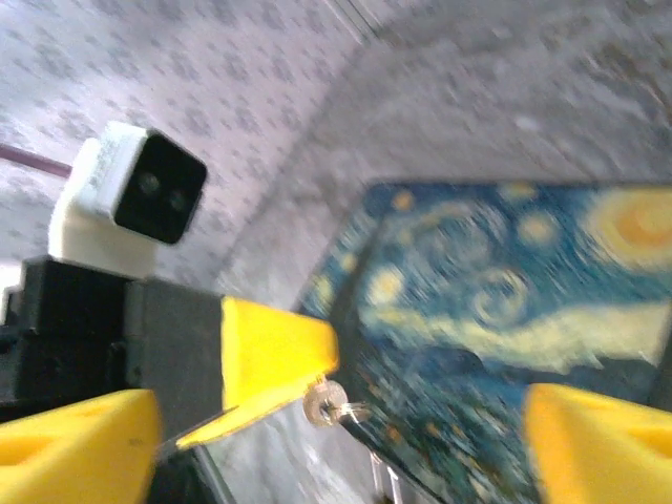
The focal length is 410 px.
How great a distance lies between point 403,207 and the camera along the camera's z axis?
302 mm

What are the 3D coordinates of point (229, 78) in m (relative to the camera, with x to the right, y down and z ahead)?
(-0.182, -0.290, 0.684)

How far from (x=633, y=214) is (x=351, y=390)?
17.5cm

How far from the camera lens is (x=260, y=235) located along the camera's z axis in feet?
2.15

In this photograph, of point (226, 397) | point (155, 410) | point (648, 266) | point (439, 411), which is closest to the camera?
point (155, 410)

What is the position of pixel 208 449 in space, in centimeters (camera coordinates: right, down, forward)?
(-14.9, 22.8, 46.6)

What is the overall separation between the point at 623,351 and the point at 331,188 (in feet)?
1.46

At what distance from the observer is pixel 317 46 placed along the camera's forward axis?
0.76m

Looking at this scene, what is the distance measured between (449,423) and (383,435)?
1.58 inches

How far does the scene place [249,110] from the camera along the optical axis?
2.337 ft

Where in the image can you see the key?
(326,403)

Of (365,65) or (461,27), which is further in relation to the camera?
(365,65)

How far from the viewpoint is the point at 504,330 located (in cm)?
20.0

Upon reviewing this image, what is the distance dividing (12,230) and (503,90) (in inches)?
25.47

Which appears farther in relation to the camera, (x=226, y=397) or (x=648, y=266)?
(x=648, y=266)

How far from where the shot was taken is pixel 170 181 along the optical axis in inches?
6.63

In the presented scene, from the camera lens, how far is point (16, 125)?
54.1 cm

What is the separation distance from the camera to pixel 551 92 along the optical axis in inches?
14.46
